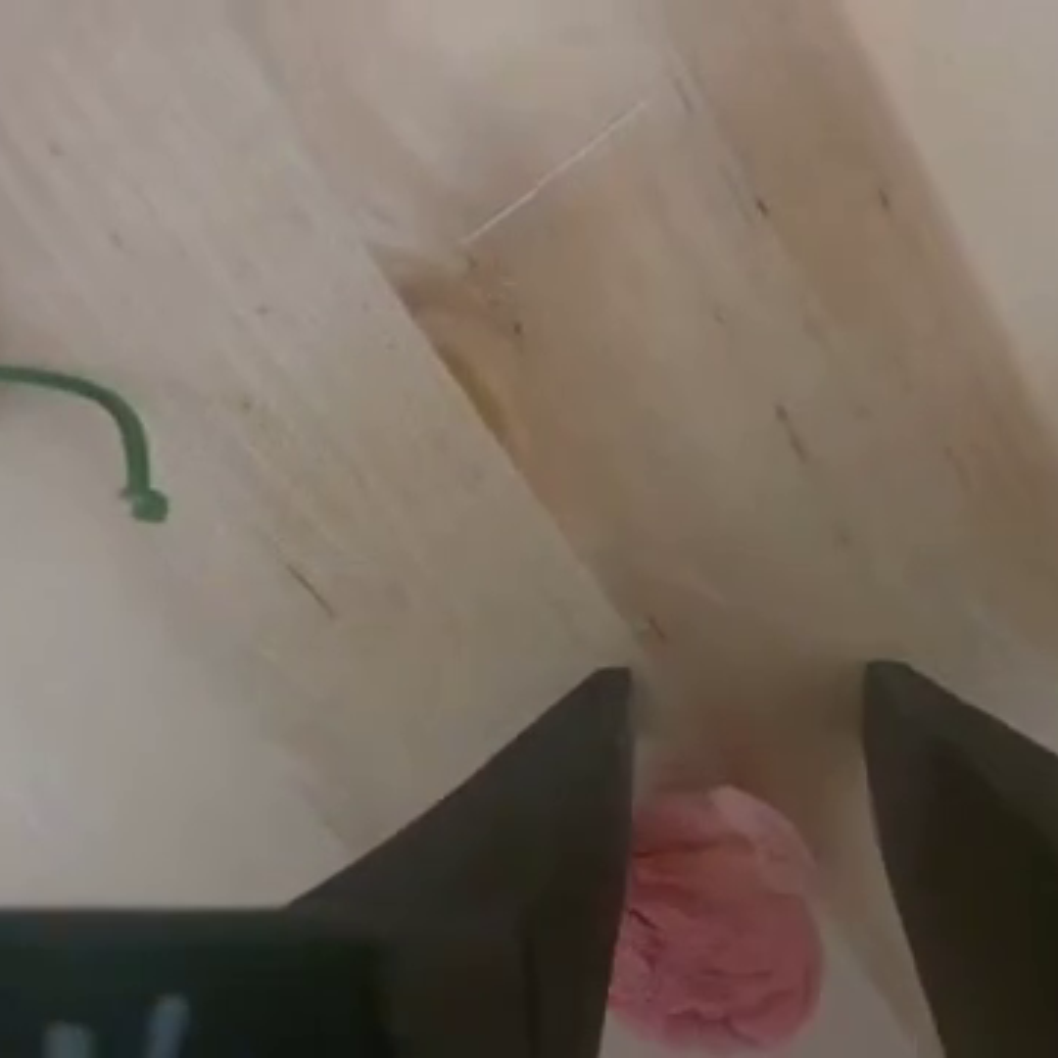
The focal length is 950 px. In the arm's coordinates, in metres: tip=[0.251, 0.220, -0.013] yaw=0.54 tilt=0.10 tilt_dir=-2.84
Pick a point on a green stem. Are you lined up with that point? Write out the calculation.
Green stem: at (33, 377)
Spot straight below the gripper: (761, 697)
Error right in the image ≈ -0.079 m
Error up in the image ≈ 0.036 m
Image right, in the arm's axes = (cos(yaw), sin(yaw)) = (cos(0.54), sin(0.54)) = (0.858, 0.514)
Image up, in the arm's axes = (-sin(yaw), cos(yaw)) = (-0.514, 0.858)
Move = error right * image right + error up * image up = -0.079 * (0.858, 0.514) + 0.036 * (-0.514, 0.858) = (-0.086, -0.010) m
New position = tip + move = (0.251, 0.220) + (-0.086, -0.010) = (0.165, 0.210) m
Distance to move = sqrt((-0.086)^2 + (-0.010)^2) = 0.087 m
Lined up (within 0.02 m)? 0.087 >= 0.02, so no
